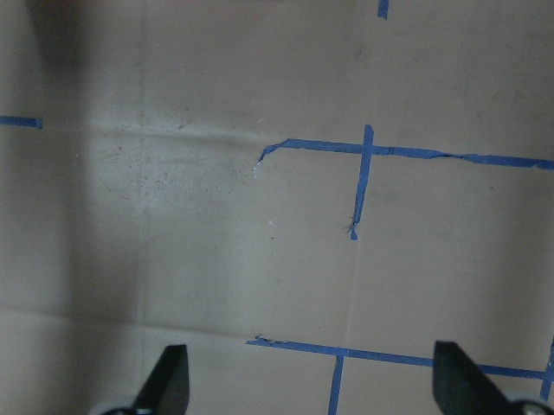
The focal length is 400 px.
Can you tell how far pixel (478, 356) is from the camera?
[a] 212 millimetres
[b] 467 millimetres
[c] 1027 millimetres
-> b
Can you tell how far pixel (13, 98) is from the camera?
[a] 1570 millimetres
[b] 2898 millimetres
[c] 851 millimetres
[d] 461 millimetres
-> d
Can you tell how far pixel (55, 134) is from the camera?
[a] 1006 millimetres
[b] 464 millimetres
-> b
